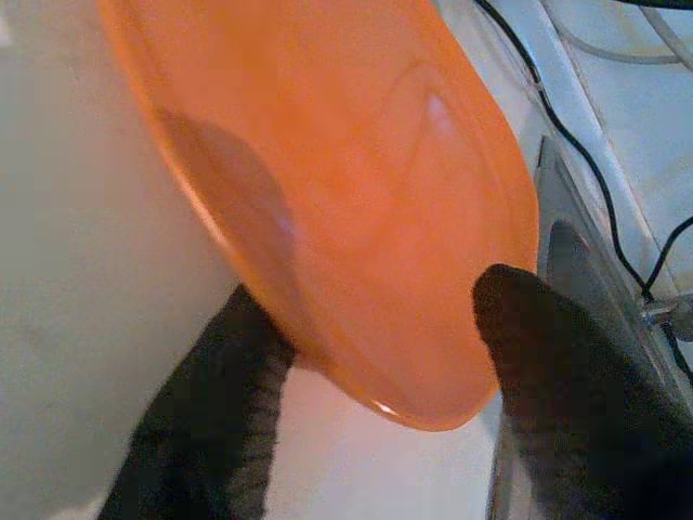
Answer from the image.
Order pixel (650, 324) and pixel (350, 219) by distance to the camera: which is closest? Pixel (350, 219)
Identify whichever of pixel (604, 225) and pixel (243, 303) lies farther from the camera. Pixel (604, 225)
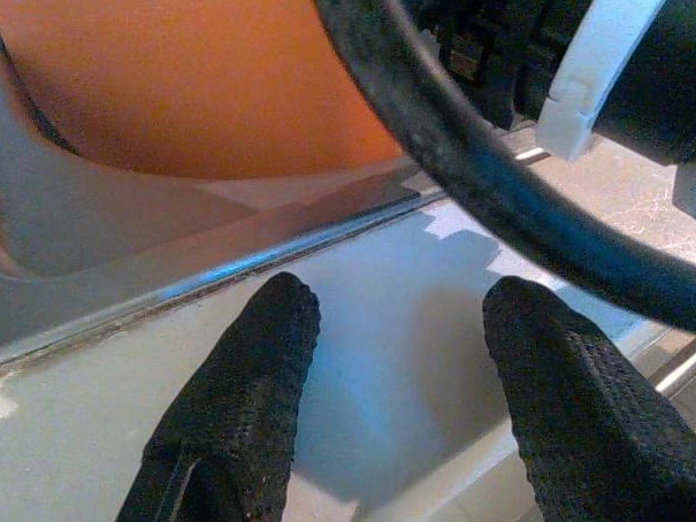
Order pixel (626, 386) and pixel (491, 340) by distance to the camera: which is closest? Pixel (626, 386)
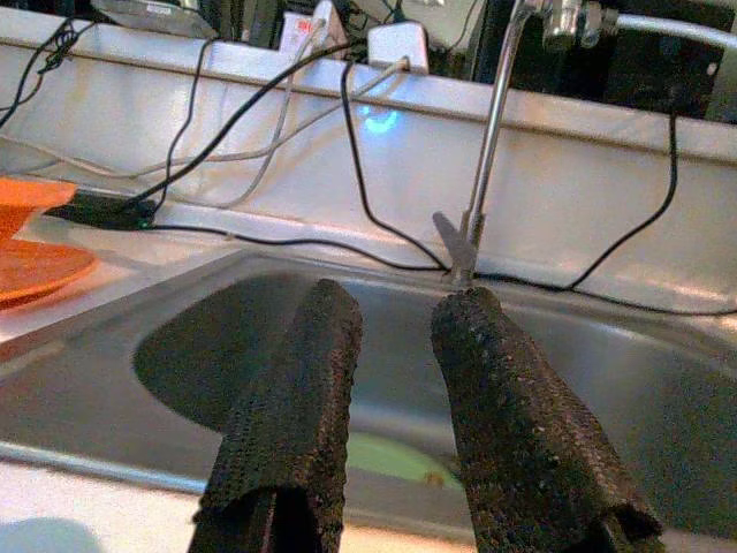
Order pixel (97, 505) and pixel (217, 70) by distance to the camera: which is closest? Pixel (97, 505)
